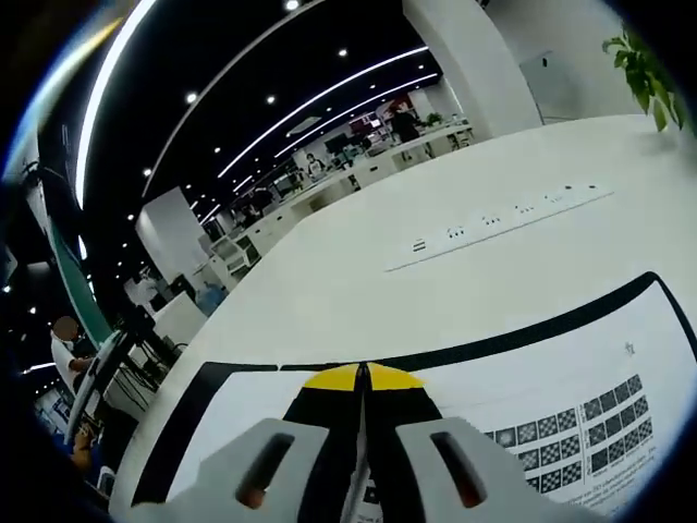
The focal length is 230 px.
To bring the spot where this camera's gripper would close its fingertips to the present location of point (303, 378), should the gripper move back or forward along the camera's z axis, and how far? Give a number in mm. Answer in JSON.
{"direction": "forward", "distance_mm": 27}

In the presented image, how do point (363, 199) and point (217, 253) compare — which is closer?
point (363, 199)

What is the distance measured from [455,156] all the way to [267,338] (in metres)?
0.663

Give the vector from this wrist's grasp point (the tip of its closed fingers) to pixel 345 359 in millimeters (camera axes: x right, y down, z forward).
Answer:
(-12, 5, 32)

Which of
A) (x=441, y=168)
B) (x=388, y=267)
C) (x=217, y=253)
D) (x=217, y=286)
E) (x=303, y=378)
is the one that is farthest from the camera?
(x=217, y=286)

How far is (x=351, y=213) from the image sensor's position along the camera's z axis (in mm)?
551

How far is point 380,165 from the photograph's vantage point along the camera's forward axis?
1.903 m

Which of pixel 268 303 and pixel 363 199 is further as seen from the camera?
pixel 363 199

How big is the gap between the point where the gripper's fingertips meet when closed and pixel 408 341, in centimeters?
3.7

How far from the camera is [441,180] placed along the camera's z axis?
424 mm

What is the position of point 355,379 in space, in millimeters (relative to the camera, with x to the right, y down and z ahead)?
(-1, 49, 92)

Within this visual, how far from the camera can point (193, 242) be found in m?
3.690

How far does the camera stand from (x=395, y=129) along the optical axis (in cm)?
353.9

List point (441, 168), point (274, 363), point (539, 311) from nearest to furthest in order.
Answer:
point (539, 311), point (274, 363), point (441, 168)

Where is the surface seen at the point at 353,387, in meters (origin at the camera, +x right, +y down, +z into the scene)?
(-0.002, 0.048, 0.083)

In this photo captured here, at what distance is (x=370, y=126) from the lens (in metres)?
4.096

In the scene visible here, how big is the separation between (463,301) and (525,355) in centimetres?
6.8

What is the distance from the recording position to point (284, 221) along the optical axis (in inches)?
90.99

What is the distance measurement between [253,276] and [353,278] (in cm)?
37.7

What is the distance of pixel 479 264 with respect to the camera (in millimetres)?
169

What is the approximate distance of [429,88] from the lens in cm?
468.1

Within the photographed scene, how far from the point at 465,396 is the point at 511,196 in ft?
0.814

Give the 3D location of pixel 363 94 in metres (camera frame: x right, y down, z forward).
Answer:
(0.151, -4.545, 4.796)

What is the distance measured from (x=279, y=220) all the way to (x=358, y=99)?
4759mm

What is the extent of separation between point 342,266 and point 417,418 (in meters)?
0.252

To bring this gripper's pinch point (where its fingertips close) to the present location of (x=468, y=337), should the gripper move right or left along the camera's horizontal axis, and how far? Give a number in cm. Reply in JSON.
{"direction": "right", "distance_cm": 6.2}

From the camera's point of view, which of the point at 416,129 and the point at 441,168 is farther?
the point at 416,129
